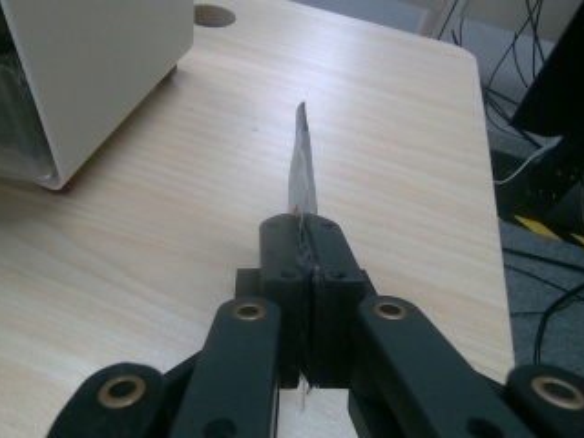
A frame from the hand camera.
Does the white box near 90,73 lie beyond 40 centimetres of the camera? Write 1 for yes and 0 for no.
0
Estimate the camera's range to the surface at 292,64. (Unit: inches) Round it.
13 inches.
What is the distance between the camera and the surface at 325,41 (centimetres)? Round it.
36 centimetres.
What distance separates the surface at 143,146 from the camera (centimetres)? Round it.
23 centimetres.
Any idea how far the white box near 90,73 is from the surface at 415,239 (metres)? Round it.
0.18 metres.
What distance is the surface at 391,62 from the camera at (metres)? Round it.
0.35 metres.
